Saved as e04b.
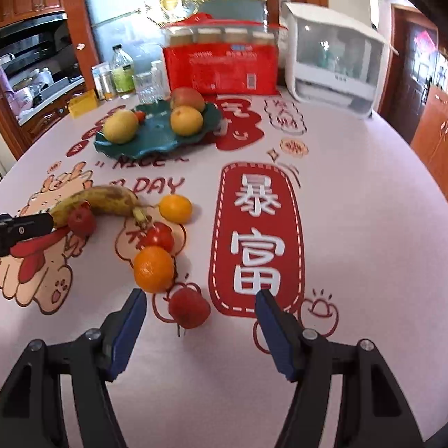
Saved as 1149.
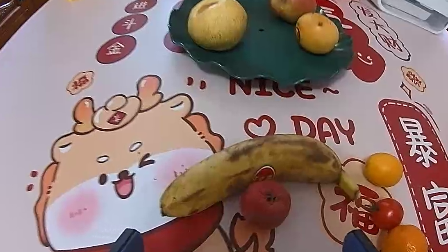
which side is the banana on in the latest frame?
right
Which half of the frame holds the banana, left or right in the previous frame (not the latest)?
left
